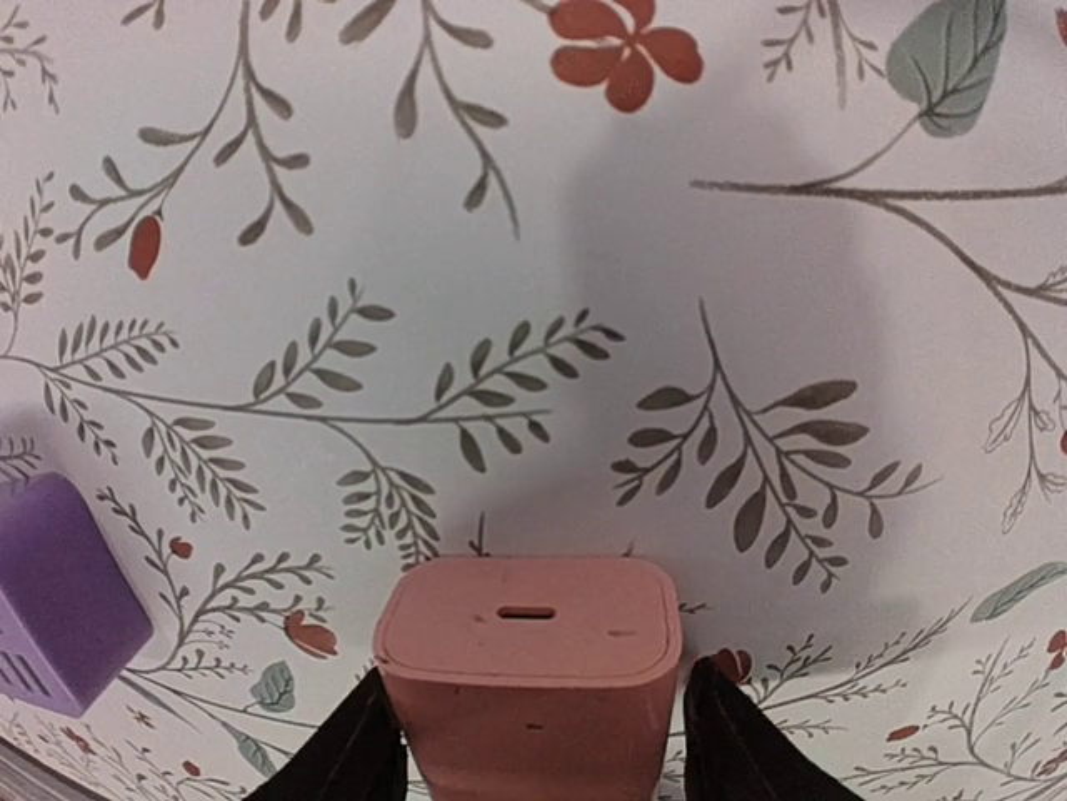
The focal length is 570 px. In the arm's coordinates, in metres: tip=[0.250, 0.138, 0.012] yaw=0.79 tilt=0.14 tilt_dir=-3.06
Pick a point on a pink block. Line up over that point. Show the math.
Pink block: at (530, 666)
Spot straight below the gripper: (542, 690)
Error right in the picture ≈ 0.001 m
Error up in the picture ≈ 0.025 m
Picture right, in the arm's axes = (cos(yaw), sin(yaw)) = (cos(0.79), sin(0.79)) = (0.704, 0.710)
Picture up, in the arm's axes = (-sin(yaw), cos(yaw)) = (-0.710, 0.704)
Move = error right · picture right + error up · picture up = 0.001 · (0.704, 0.710) + 0.025 · (-0.710, 0.704) = (-0.017, 0.018) m
Target = tip + move = (0.250, 0.138) + (-0.017, 0.018) = (0.233, 0.156) m
Length of the move = √((-0.017)² + 0.018²) = 0.025 m
Already lined up (within 0.02 m)? 0.025 ≥ 0.02, so no
